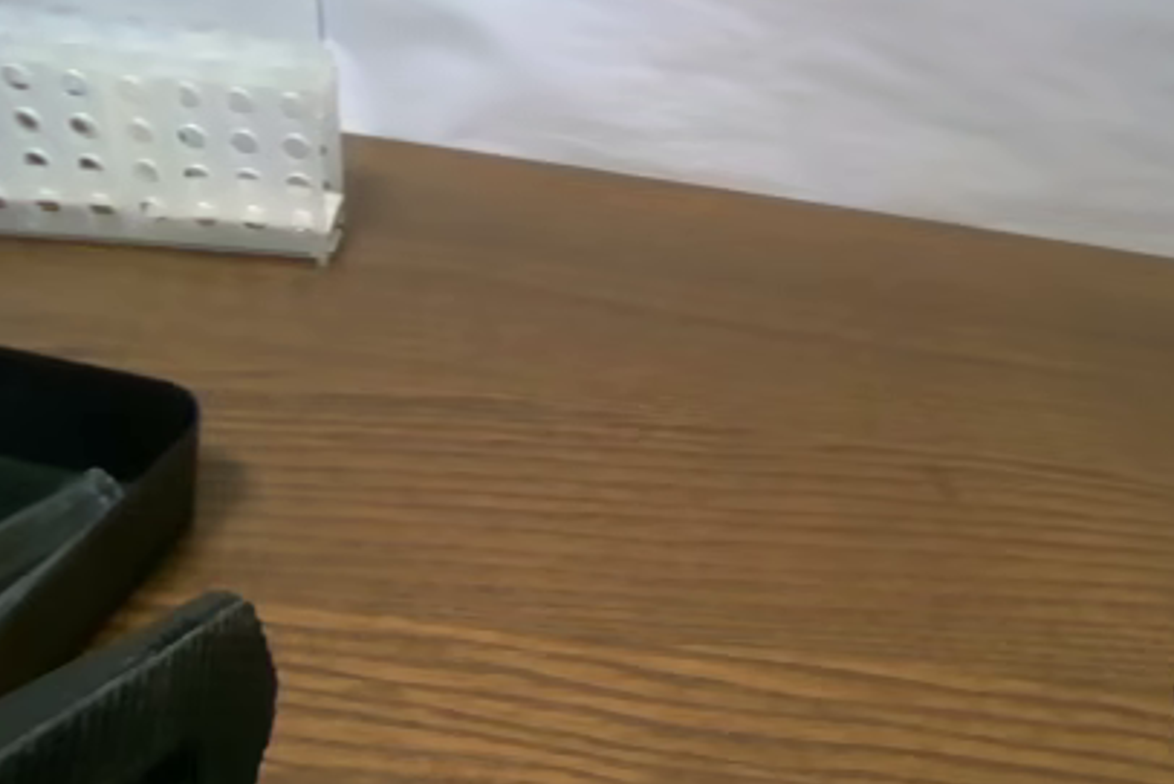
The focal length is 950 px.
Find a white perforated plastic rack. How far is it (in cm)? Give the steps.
Position in the image: (82, 128)
Edges: (94, 239), (109, 25)
Span in pixels = sqrt((109 - 94)**2 + (239 - 25)**2) = 215 px
Real span ~ 9.7 cm
Distance = focal length * real span / span in pixels = 950 * 9.7 / 215 = 42.9 cm
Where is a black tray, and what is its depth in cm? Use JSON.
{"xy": [39, 418], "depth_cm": 31.3}
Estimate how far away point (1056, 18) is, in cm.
56.3
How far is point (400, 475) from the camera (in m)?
0.347
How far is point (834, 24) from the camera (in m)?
0.567
